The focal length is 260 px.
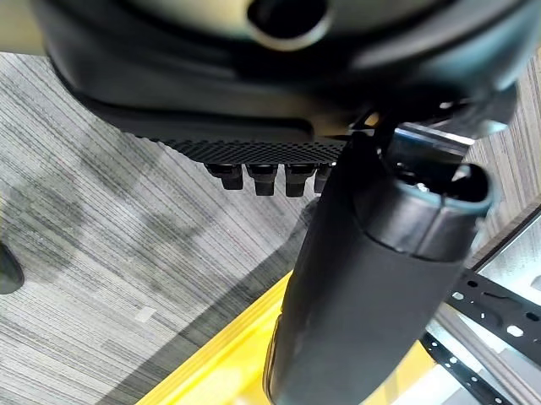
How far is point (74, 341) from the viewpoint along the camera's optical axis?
0.494m

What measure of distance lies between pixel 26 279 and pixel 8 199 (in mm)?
145

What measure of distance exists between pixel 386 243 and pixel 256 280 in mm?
543

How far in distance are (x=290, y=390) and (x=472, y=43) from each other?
8.1 cm

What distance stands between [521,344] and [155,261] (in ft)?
1.701

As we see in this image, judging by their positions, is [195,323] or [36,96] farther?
[195,323]

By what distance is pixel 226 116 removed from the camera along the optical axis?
5.1 cm

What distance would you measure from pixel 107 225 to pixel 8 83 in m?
0.244

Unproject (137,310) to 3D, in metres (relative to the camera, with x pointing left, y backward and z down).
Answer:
(0.291, -0.509, 0.197)

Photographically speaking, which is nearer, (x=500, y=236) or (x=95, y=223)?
(x=95, y=223)

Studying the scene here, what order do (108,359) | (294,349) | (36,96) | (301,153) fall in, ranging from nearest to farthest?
(294,349) → (301,153) → (36,96) → (108,359)

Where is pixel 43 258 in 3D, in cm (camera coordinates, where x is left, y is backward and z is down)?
(41.5, -43.8, 8.1)

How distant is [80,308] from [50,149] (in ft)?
0.956

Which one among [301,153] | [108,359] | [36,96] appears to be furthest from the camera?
[108,359]

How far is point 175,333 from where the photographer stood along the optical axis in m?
0.547

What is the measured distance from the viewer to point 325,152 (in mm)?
82

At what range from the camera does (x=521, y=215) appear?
2.242 ft

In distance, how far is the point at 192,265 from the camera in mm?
509

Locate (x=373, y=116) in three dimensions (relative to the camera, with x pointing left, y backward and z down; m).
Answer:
(-0.017, -0.050, -0.019)

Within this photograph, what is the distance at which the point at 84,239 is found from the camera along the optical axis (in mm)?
446

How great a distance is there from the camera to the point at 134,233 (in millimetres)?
463

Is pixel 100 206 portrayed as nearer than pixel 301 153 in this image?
No

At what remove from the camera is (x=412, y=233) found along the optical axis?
3.9 centimetres
